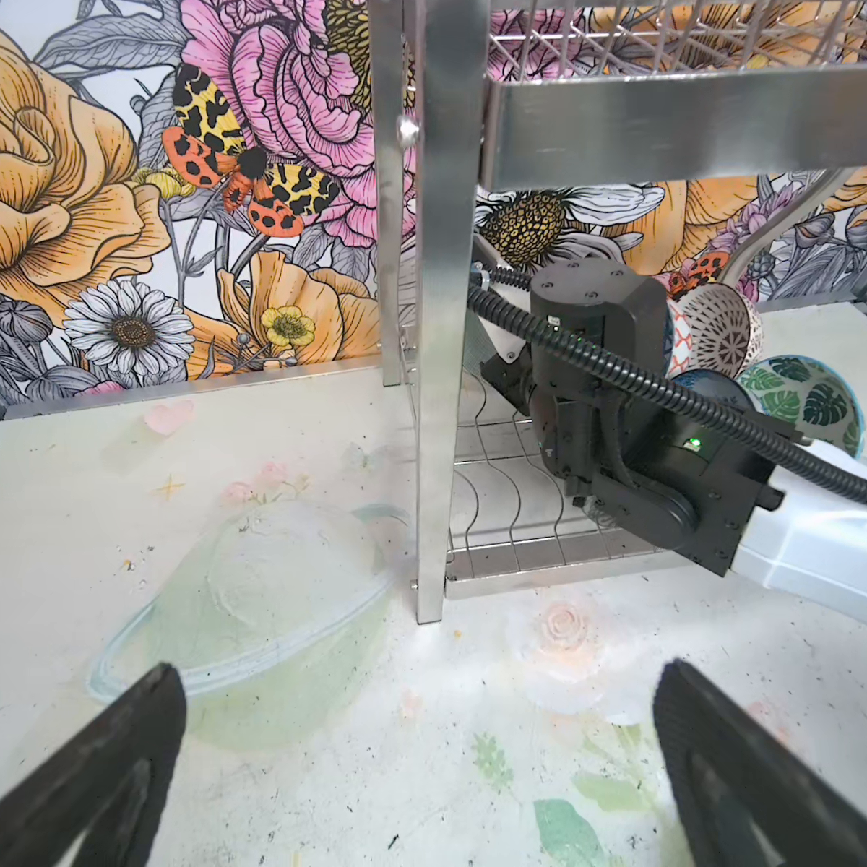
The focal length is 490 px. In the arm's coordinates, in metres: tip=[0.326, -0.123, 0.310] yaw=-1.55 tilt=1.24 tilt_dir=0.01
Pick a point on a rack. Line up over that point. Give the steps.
Rack: pixel (654, 92)
Spot straight below the gripper: (416, 858)
Error right in the picture ≈ 0.073 m
Error up in the picture ≈ 0.140 m
Picture right, in the arm's axes = (cos(yaw), sin(yaw)) = (cos(-1.55), sin(-1.55)) = (0.021, -1.000)
Picture up, in the arm's axes = (-sin(yaw), cos(yaw)) = (1.000, 0.021)
Move = error right · picture right + error up · picture up = 0.073 · (0.021, -1.000) + 0.140 · (1.000, 0.021) = (0.142, -0.070) m
New position = tip + move = (0.326, -0.123) + (0.142, -0.070) = (0.468, -0.193) m
Length of the move = √(0.142² + (-0.070)²) = 0.158 m
Lined up to begin with (within 0.02 m)? 0.158 ≥ 0.02, so no
